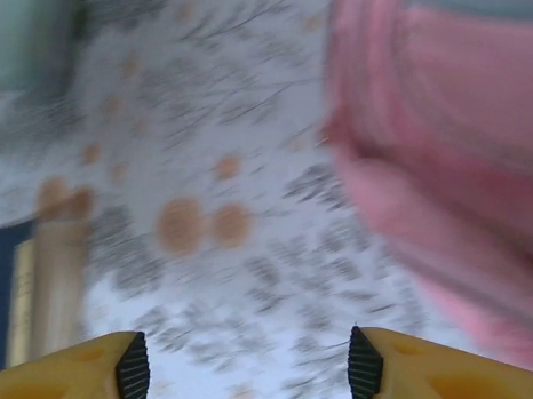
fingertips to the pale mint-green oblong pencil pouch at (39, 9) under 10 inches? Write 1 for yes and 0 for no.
0
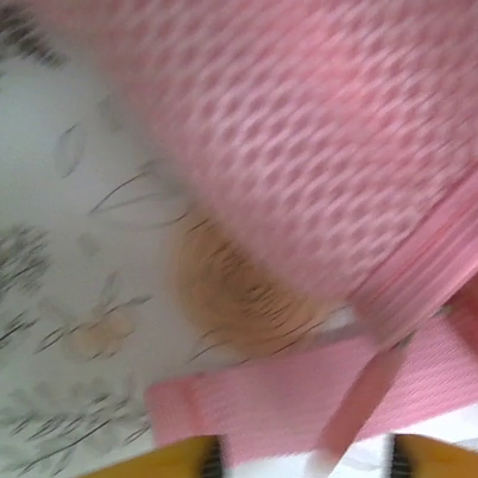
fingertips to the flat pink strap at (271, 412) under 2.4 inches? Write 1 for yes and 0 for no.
1
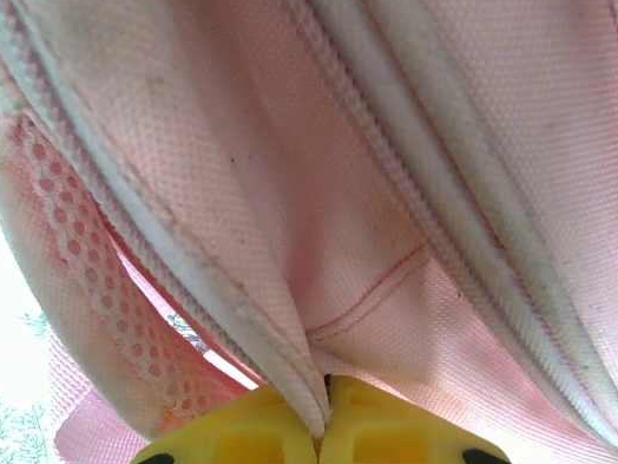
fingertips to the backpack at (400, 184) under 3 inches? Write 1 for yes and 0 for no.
1
